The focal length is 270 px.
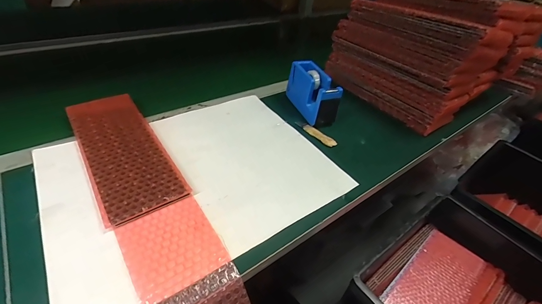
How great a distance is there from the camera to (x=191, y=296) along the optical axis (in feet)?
0.901

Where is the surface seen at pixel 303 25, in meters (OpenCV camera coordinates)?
(0.146, -0.574, 1.244)

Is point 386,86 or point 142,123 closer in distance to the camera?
point 142,123

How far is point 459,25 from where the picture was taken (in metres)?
0.456

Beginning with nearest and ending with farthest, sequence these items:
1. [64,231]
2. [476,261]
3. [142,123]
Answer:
[64,231] → [142,123] → [476,261]

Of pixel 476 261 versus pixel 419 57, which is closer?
pixel 419 57

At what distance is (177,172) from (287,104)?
0.294 m

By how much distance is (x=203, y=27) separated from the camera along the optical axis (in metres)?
0.995

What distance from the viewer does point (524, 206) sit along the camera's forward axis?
3.287ft

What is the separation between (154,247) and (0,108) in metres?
0.831

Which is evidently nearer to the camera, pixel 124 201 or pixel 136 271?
pixel 136 271

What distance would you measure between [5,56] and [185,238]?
2.860ft

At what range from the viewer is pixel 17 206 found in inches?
13.12

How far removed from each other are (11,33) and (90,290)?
8.696 ft

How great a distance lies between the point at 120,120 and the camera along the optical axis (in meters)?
0.465

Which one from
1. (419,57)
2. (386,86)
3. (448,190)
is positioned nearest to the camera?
(419,57)

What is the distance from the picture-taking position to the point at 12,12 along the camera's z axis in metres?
1.963

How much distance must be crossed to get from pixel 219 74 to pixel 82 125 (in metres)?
0.791

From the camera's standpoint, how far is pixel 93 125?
446mm

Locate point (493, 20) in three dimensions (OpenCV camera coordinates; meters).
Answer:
(0.398, -0.236, 0.491)

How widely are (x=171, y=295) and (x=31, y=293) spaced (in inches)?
5.20

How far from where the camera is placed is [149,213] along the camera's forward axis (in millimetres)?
343

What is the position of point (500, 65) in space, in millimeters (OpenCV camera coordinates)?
(477, -180, 570)
